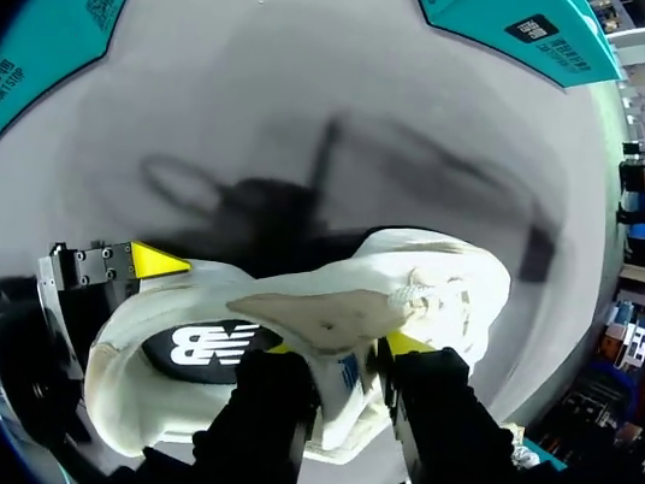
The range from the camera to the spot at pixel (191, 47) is 137 millimetres.
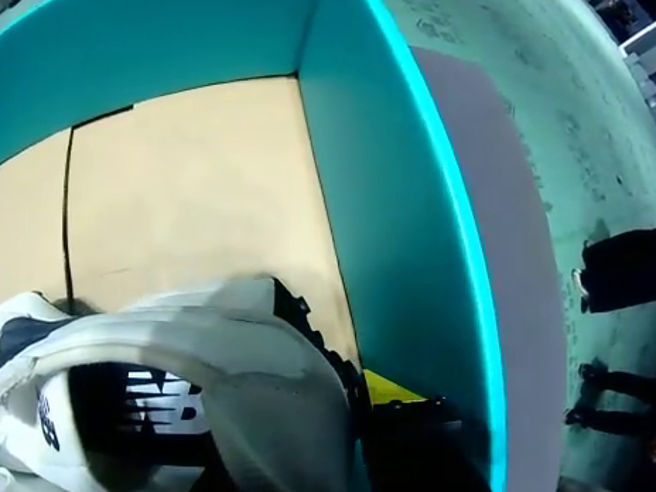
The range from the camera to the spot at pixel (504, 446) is 74 millimetres.
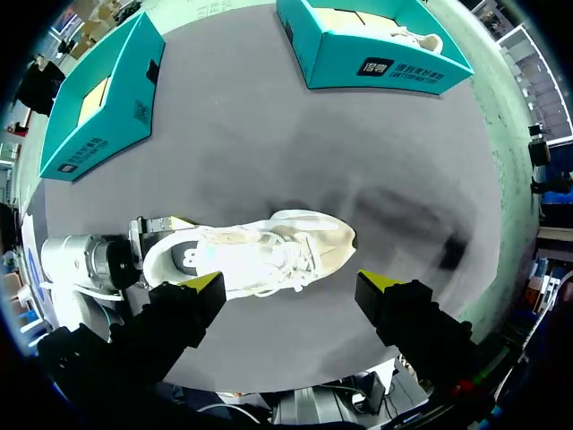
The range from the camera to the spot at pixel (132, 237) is 209 millimetres.
